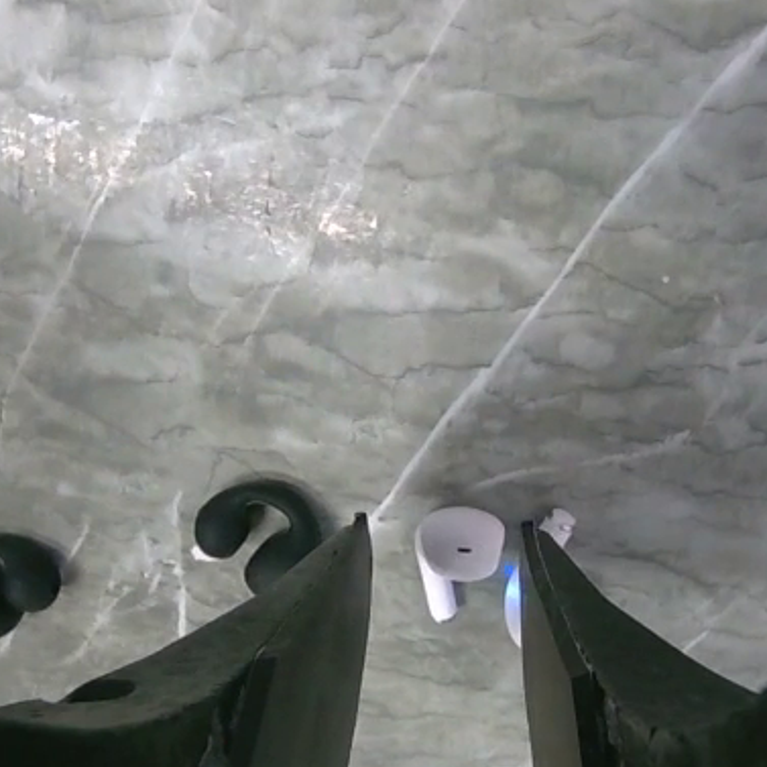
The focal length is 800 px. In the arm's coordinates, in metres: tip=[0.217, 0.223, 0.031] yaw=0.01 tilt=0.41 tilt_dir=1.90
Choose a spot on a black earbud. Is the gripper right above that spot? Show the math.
Black earbud: at (5, 574)
Spot straight below the gripper: (459, 489)
Gap right in the picture ≈ -0.104 m
Gap up in the picture ≈ -0.025 m
Picture right, in the arm's axes = (cos(yaw), sin(yaw)) = (cos(0.01), sin(0.01)) = (1.000, 0.010)
Picture up, in the arm's axes = (-sin(yaw), cos(yaw)) = (-0.010, 1.000)
Move = gap right × picture right + gap up × picture up = -0.104 × (1.000, 0.010) + (-0.025) × (-0.010, 1.000) = (-0.104, -0.026) m
Goal = tip + move = (0.217, 0.223) + (-0.104, -0.026) = (0.113, 0.197) m
Length of the move = √((-0.104)² + (-0.026)²) = 0.107 m
Lined up (within 0.02 m)? 0.107 ≥ 0.02, so no
